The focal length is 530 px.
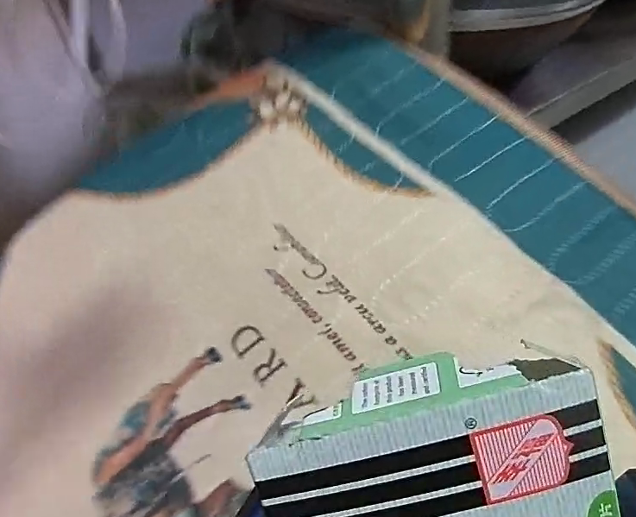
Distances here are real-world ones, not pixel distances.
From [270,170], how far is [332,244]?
0.194 feet

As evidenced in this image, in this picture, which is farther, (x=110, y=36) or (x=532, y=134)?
(x=110, y=36)

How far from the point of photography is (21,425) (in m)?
0.215

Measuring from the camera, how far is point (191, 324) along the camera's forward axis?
0.225 meters

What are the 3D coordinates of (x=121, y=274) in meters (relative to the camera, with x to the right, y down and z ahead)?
(-0.097, 0.005, 0.249)

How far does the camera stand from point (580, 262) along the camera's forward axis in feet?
0.669

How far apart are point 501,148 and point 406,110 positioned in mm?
54

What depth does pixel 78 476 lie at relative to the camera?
0.644ft

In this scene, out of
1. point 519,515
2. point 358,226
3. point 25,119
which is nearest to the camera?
point 519,515

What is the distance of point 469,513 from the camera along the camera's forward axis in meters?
0.086

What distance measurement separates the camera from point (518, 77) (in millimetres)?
452

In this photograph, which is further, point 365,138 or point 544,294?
point 365,138

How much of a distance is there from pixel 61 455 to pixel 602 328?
0.772 feet

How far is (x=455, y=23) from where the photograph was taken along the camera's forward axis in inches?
13.10

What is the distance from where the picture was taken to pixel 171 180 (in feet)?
0.910

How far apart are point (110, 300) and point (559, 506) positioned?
21.7 centimetres

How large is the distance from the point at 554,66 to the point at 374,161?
31.3cm

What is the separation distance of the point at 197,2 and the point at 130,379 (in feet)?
1.693

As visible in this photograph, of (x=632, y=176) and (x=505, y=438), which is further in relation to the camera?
(x=632, y=176)

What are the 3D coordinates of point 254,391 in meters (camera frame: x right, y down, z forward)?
(-0.026, 0.050, 0.203)

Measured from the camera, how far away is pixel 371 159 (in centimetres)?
25.6

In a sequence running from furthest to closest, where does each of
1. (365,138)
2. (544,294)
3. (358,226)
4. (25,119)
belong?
(25,119)
(365,138)
(358,226)
(544,294)

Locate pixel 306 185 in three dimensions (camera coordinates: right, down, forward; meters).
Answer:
(-0.006, -0.035, 0.255)
